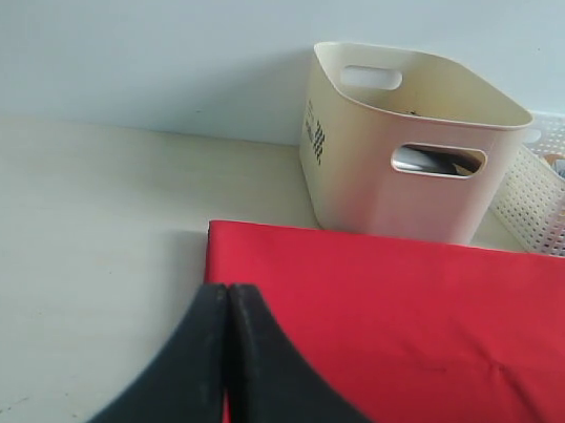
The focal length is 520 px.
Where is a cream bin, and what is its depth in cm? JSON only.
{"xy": [388, 185], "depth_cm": 46.2}
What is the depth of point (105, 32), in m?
0.620
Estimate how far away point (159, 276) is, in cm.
43.0
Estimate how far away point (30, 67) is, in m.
0.645
